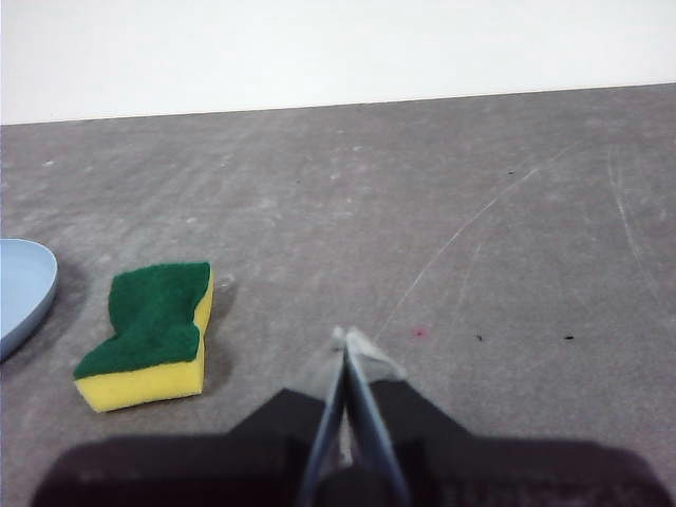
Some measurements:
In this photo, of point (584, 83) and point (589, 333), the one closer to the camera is point (589, 333).
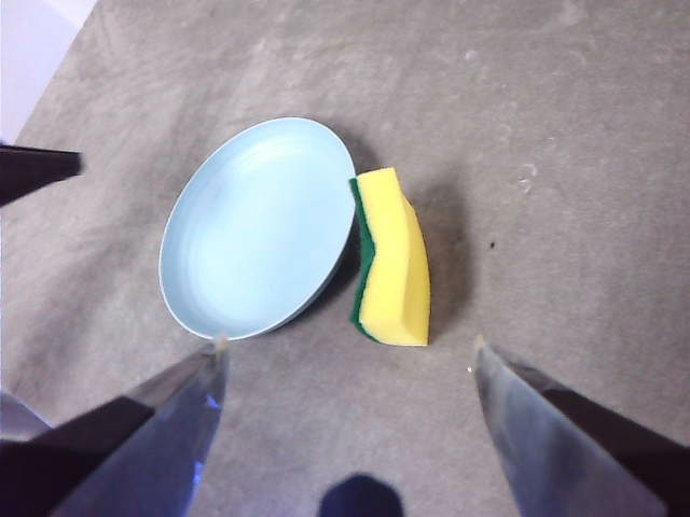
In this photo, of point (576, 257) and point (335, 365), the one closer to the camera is point (576, 257).
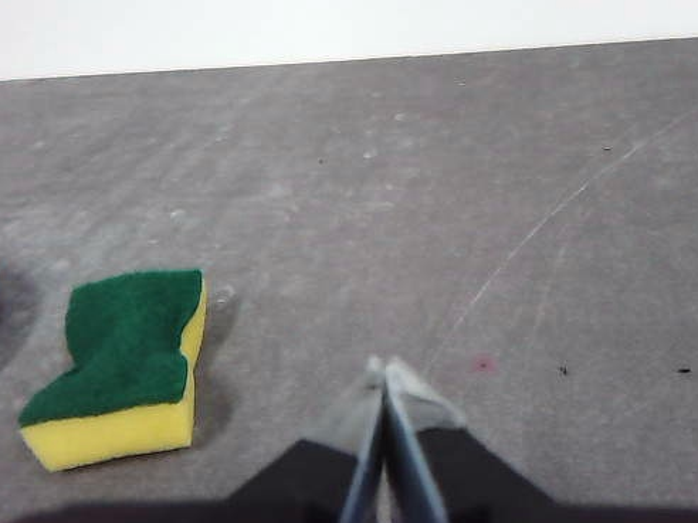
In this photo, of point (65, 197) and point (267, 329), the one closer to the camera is point (267, 329).
